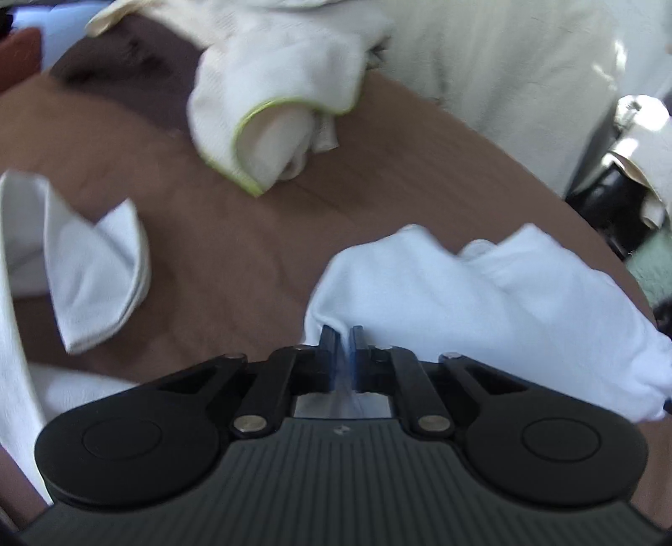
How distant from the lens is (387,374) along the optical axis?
9.6 cm

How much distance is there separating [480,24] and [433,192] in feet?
1.881

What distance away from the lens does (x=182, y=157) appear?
0.639 feet

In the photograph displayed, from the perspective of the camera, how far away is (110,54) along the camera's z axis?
0.167 meters

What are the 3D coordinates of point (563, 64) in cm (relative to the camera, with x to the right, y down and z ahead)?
(58.2, -52.1, 52.6)

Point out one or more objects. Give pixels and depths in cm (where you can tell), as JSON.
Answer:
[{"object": "white garment", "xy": [482, 303]}, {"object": "brown bed sheet", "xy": [251, 234], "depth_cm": 18.2}]

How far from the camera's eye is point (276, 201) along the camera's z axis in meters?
0.206

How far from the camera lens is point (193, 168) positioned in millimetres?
194

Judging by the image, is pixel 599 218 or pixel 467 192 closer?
pixel 467 192

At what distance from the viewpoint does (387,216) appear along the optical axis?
0.245 metres

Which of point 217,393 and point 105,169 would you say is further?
point 105,169

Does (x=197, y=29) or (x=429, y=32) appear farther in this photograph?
(x=429, y=32)

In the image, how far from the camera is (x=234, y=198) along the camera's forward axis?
0.193m

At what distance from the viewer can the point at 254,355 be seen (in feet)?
0.468

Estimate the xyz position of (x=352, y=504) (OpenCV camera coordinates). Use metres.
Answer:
(0.002, 0.039, 0.040)

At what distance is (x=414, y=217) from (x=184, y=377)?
0.737ft

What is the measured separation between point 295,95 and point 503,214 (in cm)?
30.6

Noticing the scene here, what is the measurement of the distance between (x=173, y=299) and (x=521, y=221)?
40.5 cm
